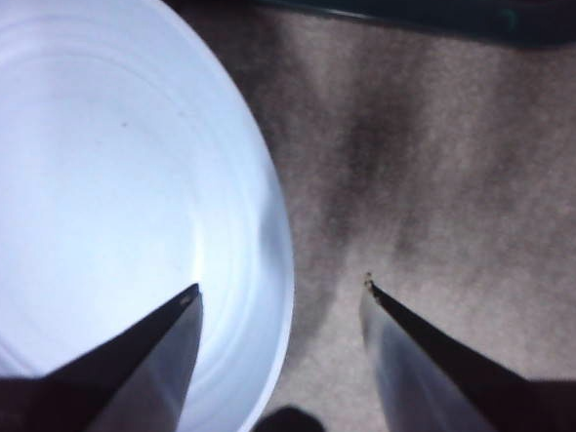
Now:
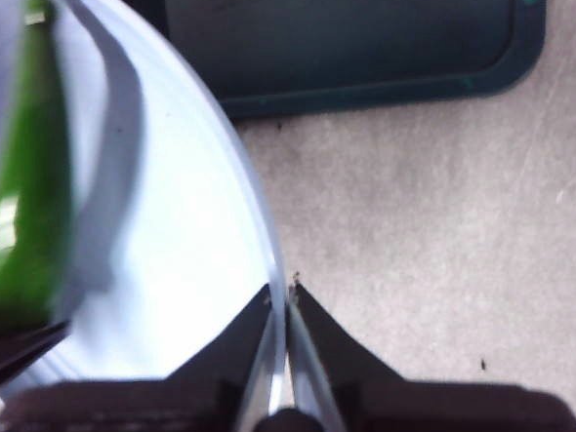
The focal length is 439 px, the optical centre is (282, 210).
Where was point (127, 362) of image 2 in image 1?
out of view
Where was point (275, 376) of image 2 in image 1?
moved
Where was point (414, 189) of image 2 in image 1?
[375, 174]
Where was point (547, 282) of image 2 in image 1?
[525, 348]
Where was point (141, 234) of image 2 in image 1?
out of view
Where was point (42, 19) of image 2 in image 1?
out of view
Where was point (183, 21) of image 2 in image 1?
out of view
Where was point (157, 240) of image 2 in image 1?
out of view
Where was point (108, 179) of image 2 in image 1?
out of view
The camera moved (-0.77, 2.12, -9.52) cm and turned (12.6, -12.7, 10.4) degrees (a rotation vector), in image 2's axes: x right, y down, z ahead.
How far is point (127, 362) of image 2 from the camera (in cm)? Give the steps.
In image 1: out of view, so can't triangulate
Depth ≈ 18.0 cm
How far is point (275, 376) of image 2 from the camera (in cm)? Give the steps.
In image 1: it moved, so can't triangulate
Depth ≈ 11.9 cm
